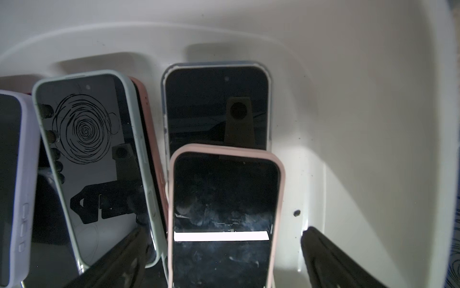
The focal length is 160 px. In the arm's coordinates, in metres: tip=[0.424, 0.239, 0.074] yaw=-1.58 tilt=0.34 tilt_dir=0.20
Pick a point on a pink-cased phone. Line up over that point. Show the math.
Pink-cased phone: pixel (224, 212)
Where the gripper would land: (228, 221)
Gap right in the picture ≈ -0.003 m
Gap up in the picture ≈ 0.005 m
Picture right, in the arm's axes = (cos(yaw), sin(yaw)) = (cos(-1.58), sin(-1.58)) = (-0.009, -1.000)
Picture up, in the arm's axes = (-sin(yaw), cos(yaw)) = (1.000, -0.009)
Move = gap right × picture right + gap up × picture up = -0.003 × (-0.009, -1.000) + 0.005 × (1.000, -0.009) = (0.005, 0.003) m
Target = tip + move = (0.424, 0.239) + (0.005, 0.003) = (0.429, 0.242) m
Distance to move = √(0.005² + 0.003²) = 0.006 m
Lined up to begin with (within 0.02 m)? 0.006 < 0.02, so yes
